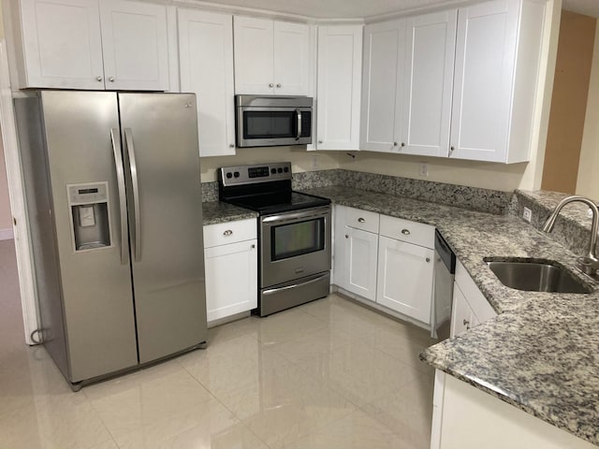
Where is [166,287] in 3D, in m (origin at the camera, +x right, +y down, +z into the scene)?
(-0.83, 0.39, 3.02)

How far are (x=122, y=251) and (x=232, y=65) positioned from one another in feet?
5.18

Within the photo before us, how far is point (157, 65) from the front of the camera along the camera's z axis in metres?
3.17

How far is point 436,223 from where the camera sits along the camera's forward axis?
325 centimetres

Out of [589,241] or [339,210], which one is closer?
[589,241]

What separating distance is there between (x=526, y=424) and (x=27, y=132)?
9.46ft

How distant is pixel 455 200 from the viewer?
12.4 ft

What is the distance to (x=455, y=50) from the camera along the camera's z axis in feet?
10.8

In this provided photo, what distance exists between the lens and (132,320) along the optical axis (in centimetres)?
292

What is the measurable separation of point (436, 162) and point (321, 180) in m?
1.15

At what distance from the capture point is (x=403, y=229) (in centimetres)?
351

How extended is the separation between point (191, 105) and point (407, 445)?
2199 millimetres

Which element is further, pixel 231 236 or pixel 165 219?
pixel 231 236

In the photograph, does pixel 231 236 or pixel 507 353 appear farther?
pixel 231 236

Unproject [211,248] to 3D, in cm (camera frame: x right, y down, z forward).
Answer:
(-61, 17, 340)

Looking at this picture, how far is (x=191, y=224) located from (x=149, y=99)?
0.78 m

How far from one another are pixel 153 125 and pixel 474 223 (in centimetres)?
211

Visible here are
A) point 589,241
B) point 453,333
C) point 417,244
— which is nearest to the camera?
point 589,241

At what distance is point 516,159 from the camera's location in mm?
3197

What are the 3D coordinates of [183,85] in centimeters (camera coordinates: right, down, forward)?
(-79, -95, 332)

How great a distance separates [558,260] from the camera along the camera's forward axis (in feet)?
7.73

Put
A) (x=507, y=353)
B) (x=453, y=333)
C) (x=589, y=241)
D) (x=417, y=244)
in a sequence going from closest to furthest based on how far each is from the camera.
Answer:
(x=507, y=353) → (x=589, y=241) → (x=453, y=333) → (x=417, y=244)

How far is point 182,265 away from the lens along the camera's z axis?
305 cm
